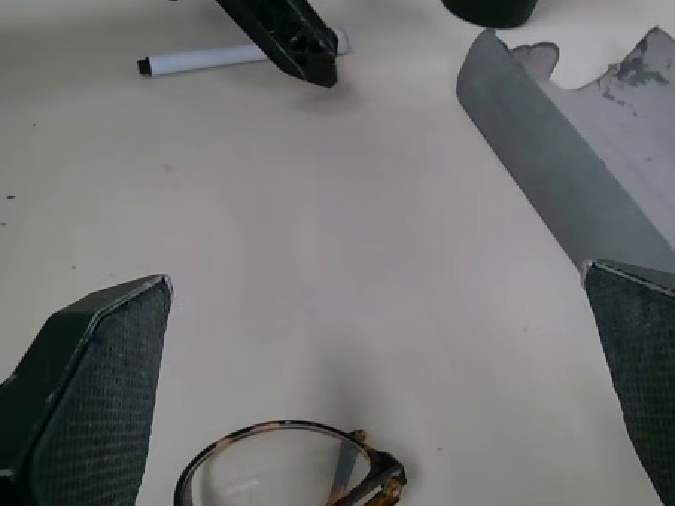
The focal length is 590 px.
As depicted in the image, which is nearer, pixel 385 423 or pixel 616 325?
pixel 616 325

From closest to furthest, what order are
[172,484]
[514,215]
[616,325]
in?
[616,325], [172,484], [514,215]

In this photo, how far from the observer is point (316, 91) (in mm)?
295

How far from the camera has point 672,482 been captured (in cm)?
7.8

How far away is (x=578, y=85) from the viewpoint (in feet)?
1.109

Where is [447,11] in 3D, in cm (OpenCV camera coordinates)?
(6.8, -14.9, 36.5)

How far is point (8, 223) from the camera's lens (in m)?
0.216

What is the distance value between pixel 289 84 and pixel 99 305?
238 mm

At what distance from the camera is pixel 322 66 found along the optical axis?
27.9cm

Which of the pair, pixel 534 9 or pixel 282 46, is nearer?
pixel 282 46

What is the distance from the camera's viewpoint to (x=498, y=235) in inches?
9.78

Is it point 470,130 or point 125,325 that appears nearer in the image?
point 125,325

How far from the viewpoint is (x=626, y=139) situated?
0.305 m

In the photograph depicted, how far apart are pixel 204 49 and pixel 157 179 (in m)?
0.092

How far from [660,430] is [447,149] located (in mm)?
214

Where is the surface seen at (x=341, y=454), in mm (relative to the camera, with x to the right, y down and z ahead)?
(1, 61, 176)

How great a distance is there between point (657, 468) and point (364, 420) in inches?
4.40

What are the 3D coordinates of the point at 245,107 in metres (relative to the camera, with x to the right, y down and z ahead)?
(-0.044, -0.069, 0.278)

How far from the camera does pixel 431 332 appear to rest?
20.9 centimetres

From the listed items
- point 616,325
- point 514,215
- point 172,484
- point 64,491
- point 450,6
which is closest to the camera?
point 64,491

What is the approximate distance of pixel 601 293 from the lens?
97mm

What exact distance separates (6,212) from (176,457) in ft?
0.396

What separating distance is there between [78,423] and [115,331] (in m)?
0.015
